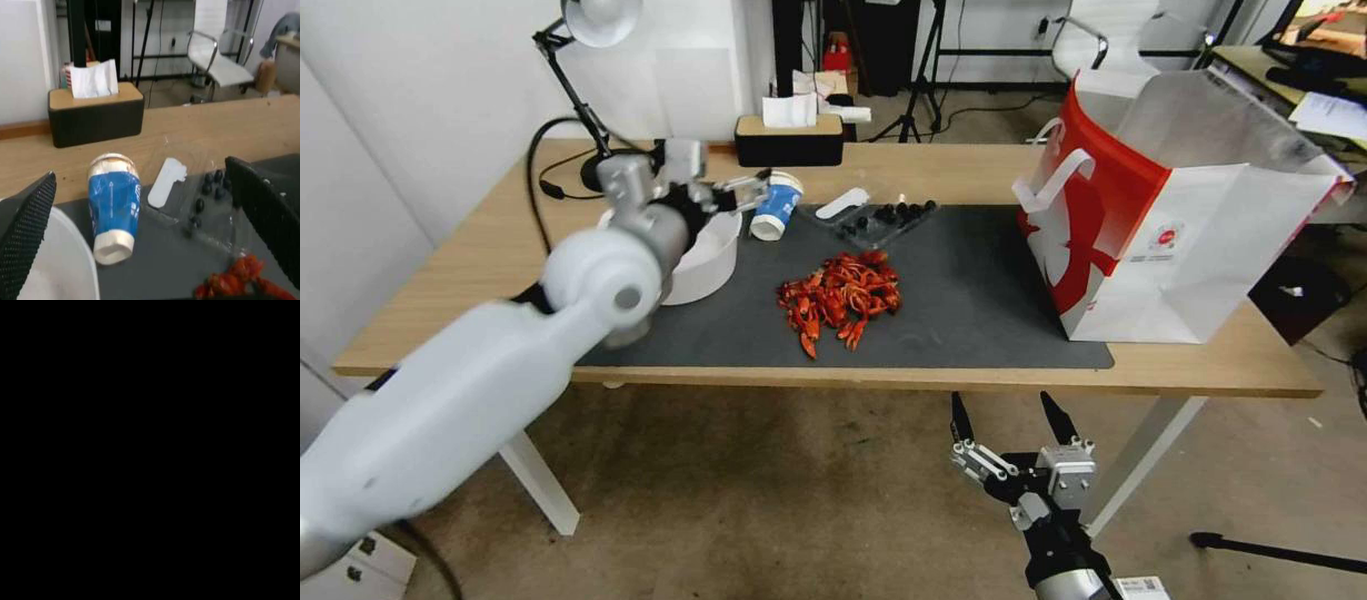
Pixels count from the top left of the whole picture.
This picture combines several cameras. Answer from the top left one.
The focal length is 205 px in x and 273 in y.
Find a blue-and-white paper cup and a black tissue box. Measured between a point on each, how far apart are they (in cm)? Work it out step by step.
Blue-and-white paper cup: pixel (114, 206), depth ≈ 28.4 cm
Black tissue box: pixel (95, 110), depth ≈ 45.6 cm
Offset in the image plane ≈ 13.4 cm
Depth offset = 45.6 - 28.4 = 17.2 cm
Straight-line distance = sqrt(offset in the image plane^2 + depth offset^2) = sqrt(13.4^2 + 17.2^2) = 21.8 cm
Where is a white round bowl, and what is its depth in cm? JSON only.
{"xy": [63, 252], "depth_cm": 23.0}
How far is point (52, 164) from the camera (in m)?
0.447
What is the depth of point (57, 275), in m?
0.235
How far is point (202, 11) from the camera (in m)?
1.844
